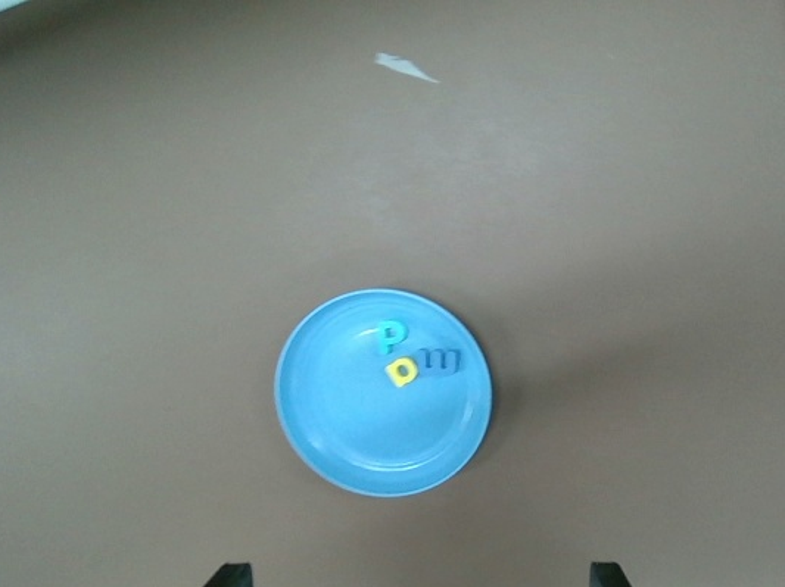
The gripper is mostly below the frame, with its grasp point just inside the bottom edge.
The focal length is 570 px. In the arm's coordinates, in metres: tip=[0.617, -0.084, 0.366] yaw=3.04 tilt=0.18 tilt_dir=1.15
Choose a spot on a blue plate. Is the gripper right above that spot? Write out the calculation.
Blue plate: at (354, 434)
Spot straight below the gripper: (471, 323)
Offset right in the image ≈ -0.112 m
Offset up in the image ≈ -0.106 m
Image right, in the arm's axes = (cos(yaw), sin(yaw)) = (cos(3.04), sin(3.04)) = (-0.995, 0.101)
Image up, in the arm's axes = (-sin(yaw), cos(yaw)) = (-0.101, -0.995)
Move = offset right × image right + offset up × image up = -0.112 × (-0.995, 0.101) + (-0.106) × (-0.101, -0.995) = (0.122, 0.094) m
New position = tip + move = (0.617, -0.084) + (0.122, 0.094) = (0.739, 0.010) m
Distance to move = √(0.122² + 0.094²) = 0.154 m
Lined up (within 0.02 m)? 0.154 ≥ 0.02, so no
